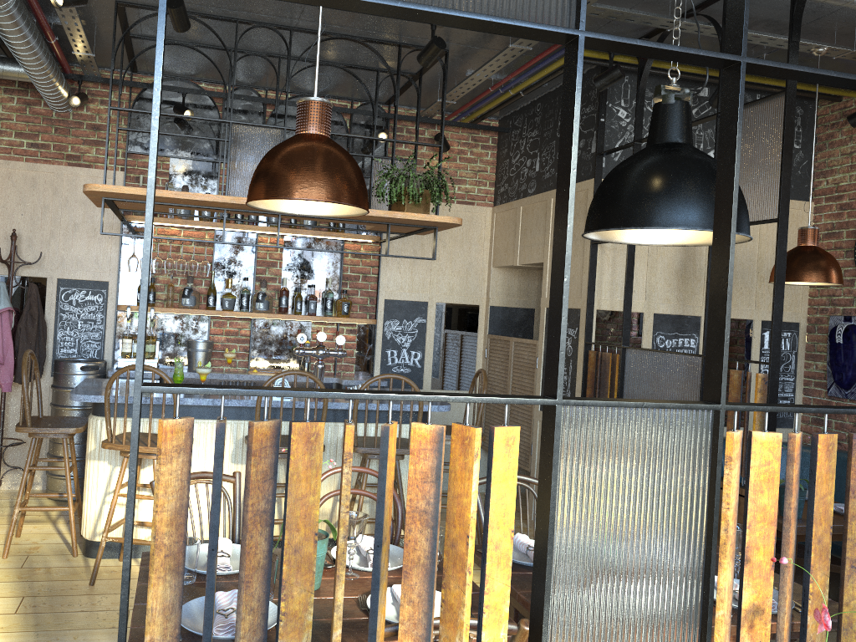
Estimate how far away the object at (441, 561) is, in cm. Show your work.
Opposite edges: (443, 524), (438, 590)
Physical size: about 20.1 cm
Apparent size = sqrt((443 - 438)^2 + (590 - 524)^2) = 66 px
Focal length: about 740 px
Depth = focal length * physical size / apparent size = 740 * 20.1 / 66 = 225.4 cm
